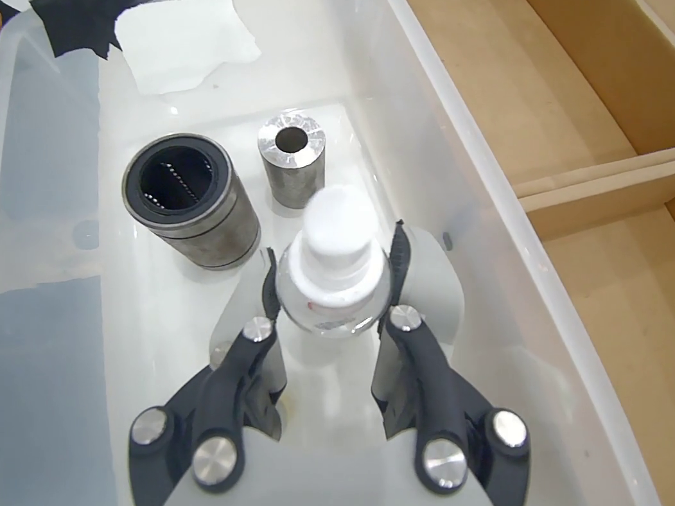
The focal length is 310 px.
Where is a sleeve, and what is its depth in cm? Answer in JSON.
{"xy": [294, 165], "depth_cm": 16.6}
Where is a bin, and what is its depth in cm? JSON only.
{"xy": [444, 97], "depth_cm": 12.8}
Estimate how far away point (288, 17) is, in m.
0.18
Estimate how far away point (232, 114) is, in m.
0.23
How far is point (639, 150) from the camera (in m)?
0.23
